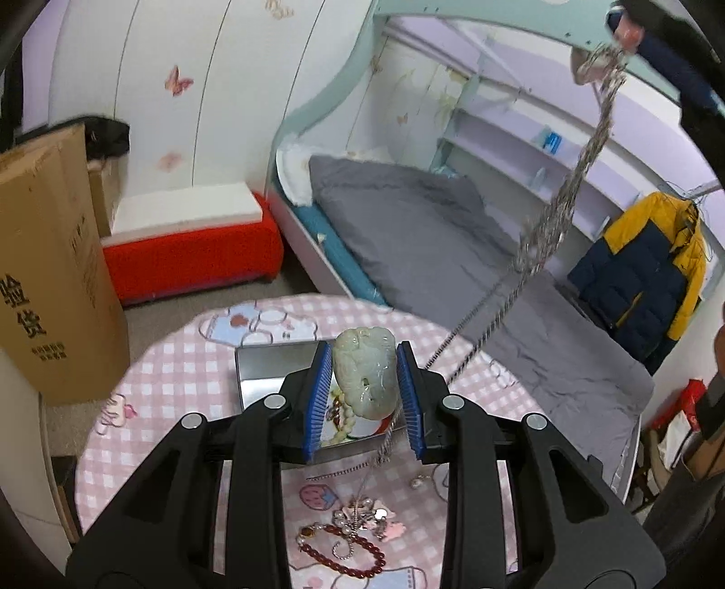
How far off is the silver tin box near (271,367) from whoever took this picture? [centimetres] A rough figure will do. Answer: 24cm.
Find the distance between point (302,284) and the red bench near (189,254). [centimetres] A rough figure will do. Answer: 57cm.
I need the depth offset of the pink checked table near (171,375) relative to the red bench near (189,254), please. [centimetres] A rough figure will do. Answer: -69cm.
